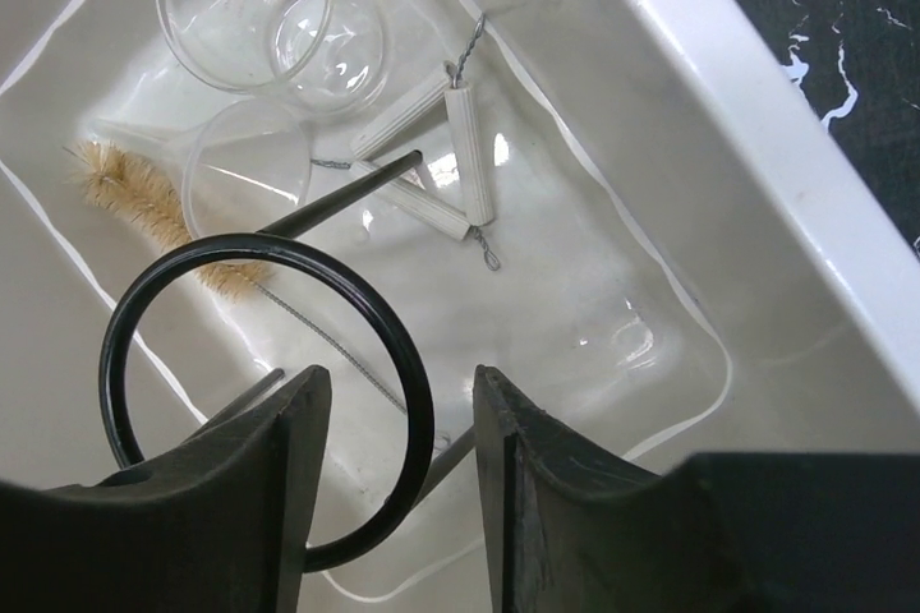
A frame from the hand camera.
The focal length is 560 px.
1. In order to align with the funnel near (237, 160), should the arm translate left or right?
Left
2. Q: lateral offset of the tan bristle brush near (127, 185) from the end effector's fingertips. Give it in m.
Left by 0.125 metres
